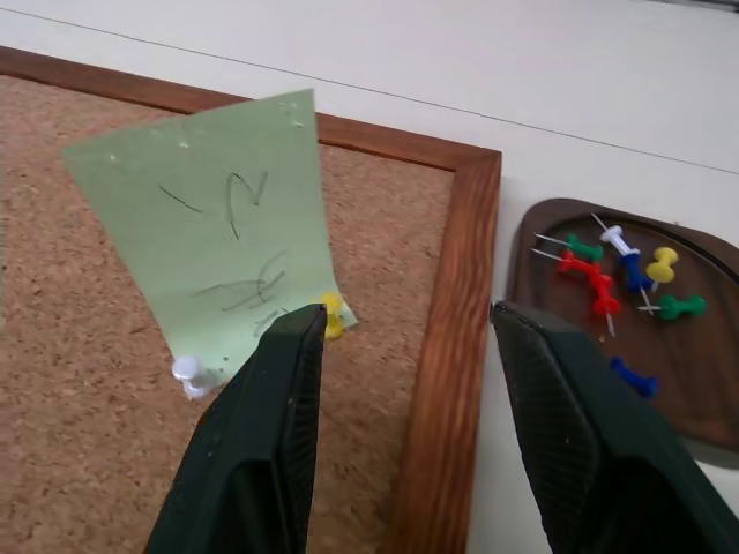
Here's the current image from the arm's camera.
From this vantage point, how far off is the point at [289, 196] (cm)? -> approximately 11.9 cm
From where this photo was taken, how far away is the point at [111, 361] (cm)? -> approximately 12.3 cm
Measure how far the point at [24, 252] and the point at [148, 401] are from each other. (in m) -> approximately 0.070 m
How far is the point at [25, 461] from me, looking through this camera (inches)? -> approximately 4.2 in
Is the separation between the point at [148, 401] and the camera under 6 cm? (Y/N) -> N
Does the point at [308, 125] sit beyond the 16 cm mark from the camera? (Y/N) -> N
